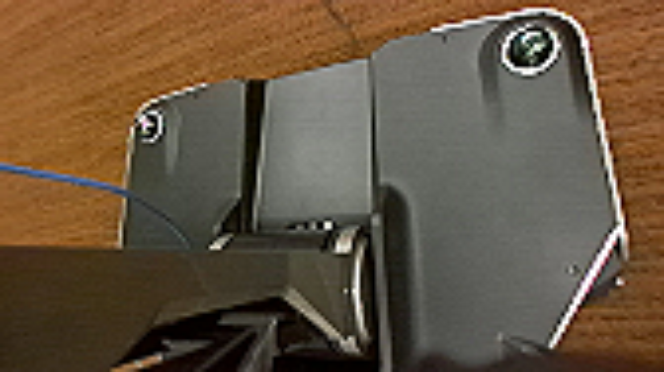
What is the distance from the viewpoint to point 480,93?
40.1 cm

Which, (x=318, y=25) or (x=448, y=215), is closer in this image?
(x=448, y=215)

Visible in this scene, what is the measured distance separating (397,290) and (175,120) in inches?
16.38

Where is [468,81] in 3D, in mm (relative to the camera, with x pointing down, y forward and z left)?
(-120, 408, -156)

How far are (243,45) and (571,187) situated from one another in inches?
27.55

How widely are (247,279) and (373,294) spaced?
187mm

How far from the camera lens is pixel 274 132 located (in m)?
0.52

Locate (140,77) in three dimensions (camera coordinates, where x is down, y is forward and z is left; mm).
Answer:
(-262, 860, 460)

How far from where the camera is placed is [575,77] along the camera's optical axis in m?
0.37

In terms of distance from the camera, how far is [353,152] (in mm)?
473

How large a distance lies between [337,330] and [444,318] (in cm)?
13.4

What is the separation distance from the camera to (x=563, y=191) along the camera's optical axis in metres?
0.36

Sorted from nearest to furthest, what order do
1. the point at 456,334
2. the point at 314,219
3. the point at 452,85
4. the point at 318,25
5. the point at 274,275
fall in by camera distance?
the point at 274,275, the point at 456,334, the point at 452,85, the point at 314,219, the point at 318,25

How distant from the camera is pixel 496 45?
1.312 feet

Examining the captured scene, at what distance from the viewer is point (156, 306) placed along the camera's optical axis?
6.40 inches

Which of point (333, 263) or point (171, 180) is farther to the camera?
point (171, 180)

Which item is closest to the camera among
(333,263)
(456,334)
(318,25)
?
(333,263)

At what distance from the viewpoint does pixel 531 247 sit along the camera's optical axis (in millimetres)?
369

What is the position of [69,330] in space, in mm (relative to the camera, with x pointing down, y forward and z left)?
(54, 132, 97)

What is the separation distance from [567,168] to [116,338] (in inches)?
15.90

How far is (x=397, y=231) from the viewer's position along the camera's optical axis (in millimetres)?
398

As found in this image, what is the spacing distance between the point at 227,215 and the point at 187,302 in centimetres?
31.8
